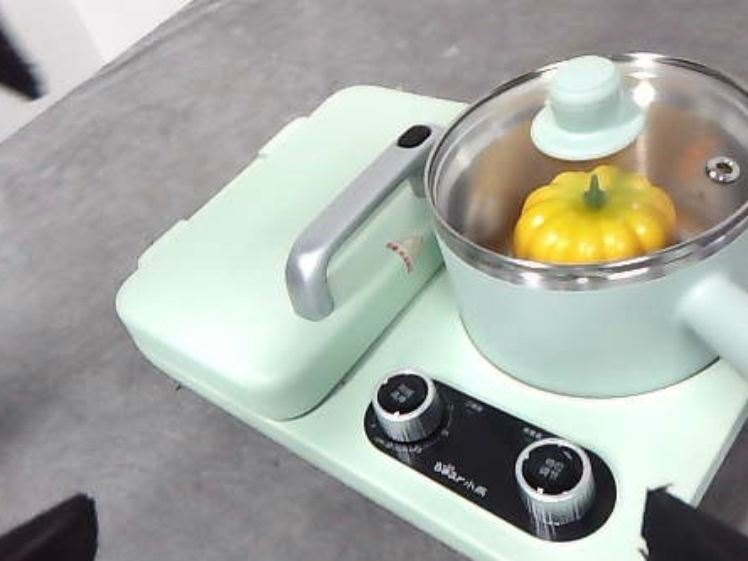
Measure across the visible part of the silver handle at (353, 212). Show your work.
Real size ≈ 12.5 cm
Endpoints: (293, 307), (408, 128)
Size in pixels = √((408 − 293)² + (307 − 128)²) = 213 px
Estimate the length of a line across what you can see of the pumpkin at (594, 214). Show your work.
Real size ≈ 7.6 cm
Endpoints: (519, 218), (674, 210)
Size in pixels = √((674 − 519)² + (218 − 210)²) = 155 px
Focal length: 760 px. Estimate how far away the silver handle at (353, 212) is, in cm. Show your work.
Distance = focal length × real size / size in pixels = 760 × 12.5 / 213 = 44.6 cm
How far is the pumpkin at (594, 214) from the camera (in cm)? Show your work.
Distance = focal length × real size / size in pixels = 760 × 7.6 / 155 = 37.3 cm
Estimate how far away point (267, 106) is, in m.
0.761
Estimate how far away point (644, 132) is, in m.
0.370
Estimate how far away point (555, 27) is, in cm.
71.2
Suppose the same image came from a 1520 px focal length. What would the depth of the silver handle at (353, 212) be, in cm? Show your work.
Distance = focal length × real size / size in pixels = 1520 × 12.5 / 213 = 89.2 cm
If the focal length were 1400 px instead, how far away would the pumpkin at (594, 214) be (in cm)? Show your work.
Distance = focal length × real size / size in pixels = 1400 × 7.6 / 155 = 68.6 cm
